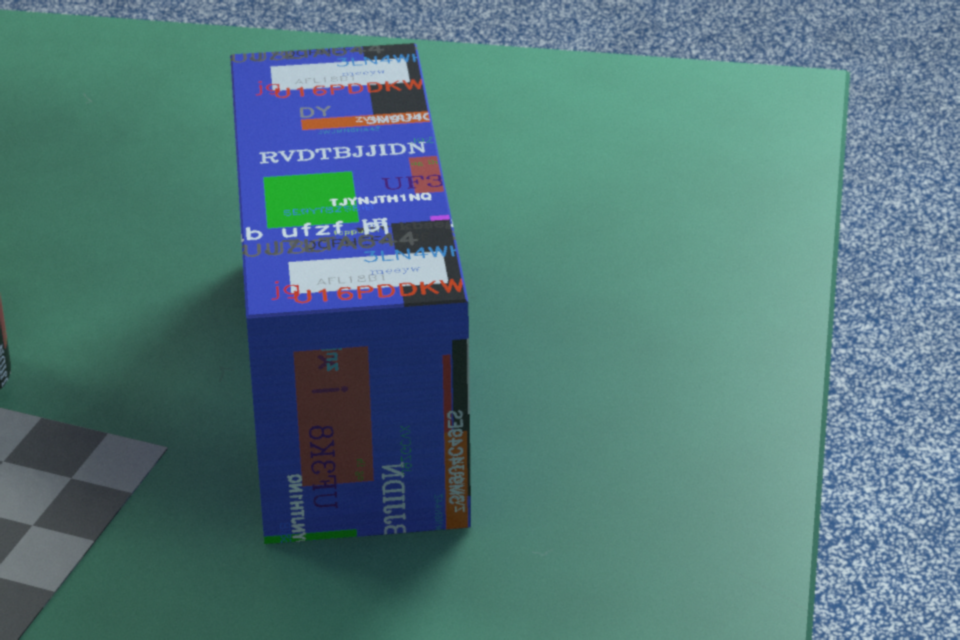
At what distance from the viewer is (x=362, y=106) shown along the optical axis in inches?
31.81

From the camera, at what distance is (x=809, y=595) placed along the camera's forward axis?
0.734m

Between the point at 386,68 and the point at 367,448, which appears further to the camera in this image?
the point at 386,68

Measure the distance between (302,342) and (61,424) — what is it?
13.7 cm

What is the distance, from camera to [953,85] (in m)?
2.336

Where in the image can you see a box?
[350,296]

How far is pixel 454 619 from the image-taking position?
2.381 ft

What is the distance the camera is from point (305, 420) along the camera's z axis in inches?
28.67

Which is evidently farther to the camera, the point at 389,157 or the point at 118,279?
the point at 118,279

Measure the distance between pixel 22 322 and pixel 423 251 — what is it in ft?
0.661

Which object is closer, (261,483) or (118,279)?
(261,483)

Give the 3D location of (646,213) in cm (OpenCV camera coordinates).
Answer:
(6.6, -4.3, 92.0)

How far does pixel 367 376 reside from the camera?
0.721m

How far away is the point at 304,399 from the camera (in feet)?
2.373

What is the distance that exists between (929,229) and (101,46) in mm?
1225

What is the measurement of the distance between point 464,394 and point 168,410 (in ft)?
0.448

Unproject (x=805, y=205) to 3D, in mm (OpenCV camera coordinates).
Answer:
(130, -46, 925)

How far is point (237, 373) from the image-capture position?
83.4 centimetres
